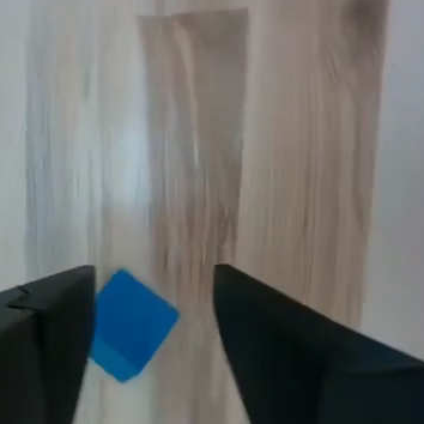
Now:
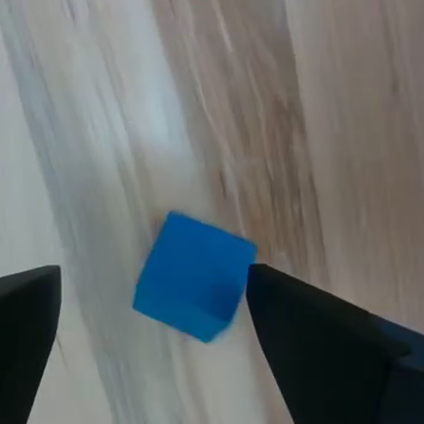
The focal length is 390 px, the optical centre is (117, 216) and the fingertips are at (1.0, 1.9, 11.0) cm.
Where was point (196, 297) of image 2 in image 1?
[121, 342]
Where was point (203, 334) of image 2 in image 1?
[120, 376]
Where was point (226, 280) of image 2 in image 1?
[148, 336]
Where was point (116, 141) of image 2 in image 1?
[92, 200]
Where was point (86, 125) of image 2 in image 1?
[72, 180]
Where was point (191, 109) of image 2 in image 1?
[156, 196]
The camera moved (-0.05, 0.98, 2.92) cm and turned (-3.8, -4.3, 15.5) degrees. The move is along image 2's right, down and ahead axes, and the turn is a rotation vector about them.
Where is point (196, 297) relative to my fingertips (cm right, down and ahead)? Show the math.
In image 1: (121, 342)
Lens distortion: small
Corrected for the turn = (121, 342) rotated by (3.8, 4.3, -15.5) degrees = (179, 306)
Disparity in x = 179 − 196 = -17 px
Pixels from centre = 179 − 117 = 62 px
Depth = (focal length × move right − pixels from centre × move ahead) / disparity = (390 × (-0.05) − 62 × 2.92) / (-17) = (-19.5 − 181.04) / (-17) = -200.54 / (-17) = 11.8 cm
Right of the camera = (x − centre x) × depth / focal length = (196 − 117) × 11.8 / 390 = 2.4 cm
Down from the camera = (y − centre y) × depth / focal length = (297 − 216) × 11.8 / 390 = 2.5 cm
From the fingertips = (right, down, depth) − fingertips = (2.4, 2.5, 11.8) − (1.0, 1.9, 11.0) = (1.4, 0.6, 0.8) cm
If I closed now, would that point be between the fingertips? maybe
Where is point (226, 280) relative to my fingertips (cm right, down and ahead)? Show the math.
In image 1: (148, 336)
Lens distortion: small
Corrected for the turn = (148, 336) rotated by (3.8, 4.3, -15.5) degrees = (204, 293)
Disparity in x = 204 − 226 = -22 px
Pixels from centre = 204 − 117 = 87 px
Depth = (focal length × move right − pixels from centre × move ahead) / disparity = (390 × (-0.05) − 87 × 2.92) / (-22) = (-19.5 − 254.04) / (-22) = -273.54 / (-22) = 12.4 cm
Right of the camera = (x − centre x) × depth / focal length = (226 − 117) × 12.4 / 390 = 3.5 cm
Down from the camera = (y − centre y) × depth / focal length = (280 − 216) × 12.4 / 390 = 2.0 cm
From the fingertips = (right, down, depth) − fingertips = (3.5, 2.0, 12.4) − (1.0, 1.9, 11.0) = (2.5, 0.1, 1.4) cm
If I closed now, would that point be between the fingertips? maybe
